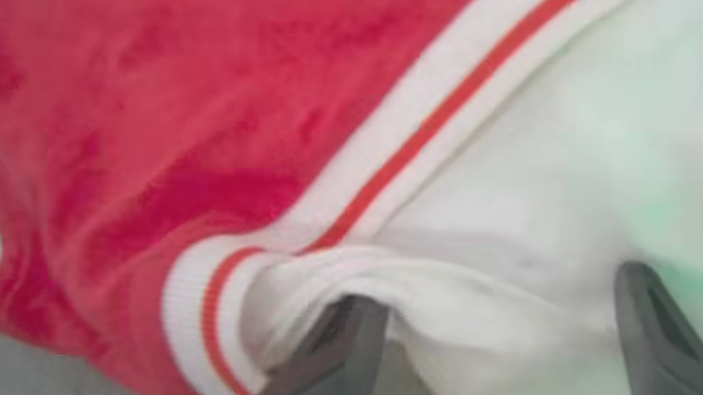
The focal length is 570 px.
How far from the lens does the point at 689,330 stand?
7.8 centimetres

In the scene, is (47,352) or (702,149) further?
(47,352)

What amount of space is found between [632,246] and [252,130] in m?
0.08

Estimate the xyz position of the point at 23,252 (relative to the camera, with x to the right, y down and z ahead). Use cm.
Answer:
(-7.7, 1.3, 15.9)

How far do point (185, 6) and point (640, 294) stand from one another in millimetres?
119

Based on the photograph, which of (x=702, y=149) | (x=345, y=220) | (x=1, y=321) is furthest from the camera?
(x=1, y=321)

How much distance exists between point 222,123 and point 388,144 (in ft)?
0.13

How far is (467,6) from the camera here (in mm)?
113

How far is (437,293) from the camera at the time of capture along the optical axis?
104 millimetres

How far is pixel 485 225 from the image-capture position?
11.1 centimetres

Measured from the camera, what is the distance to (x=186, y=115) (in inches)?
5.48

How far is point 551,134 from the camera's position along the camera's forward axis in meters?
0.10

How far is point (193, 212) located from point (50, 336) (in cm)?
4.7

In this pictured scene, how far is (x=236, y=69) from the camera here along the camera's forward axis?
0.446ft

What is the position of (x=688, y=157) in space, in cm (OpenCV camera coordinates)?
(6.0, -0.7, 9.3)

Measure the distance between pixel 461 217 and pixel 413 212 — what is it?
0.01 m

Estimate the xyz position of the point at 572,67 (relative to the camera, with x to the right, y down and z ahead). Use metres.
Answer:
(0.042, -0.025, 0.104)

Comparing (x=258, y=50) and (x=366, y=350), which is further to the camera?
(x=258, y=50)

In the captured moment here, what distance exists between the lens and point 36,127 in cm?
15.9

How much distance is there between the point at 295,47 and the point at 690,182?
87mm

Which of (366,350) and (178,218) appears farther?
(178,218)

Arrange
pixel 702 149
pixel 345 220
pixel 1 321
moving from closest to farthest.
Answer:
pixel 702 149 → pixel 345 220 → pixel 1 321

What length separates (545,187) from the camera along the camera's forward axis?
0.10 meters
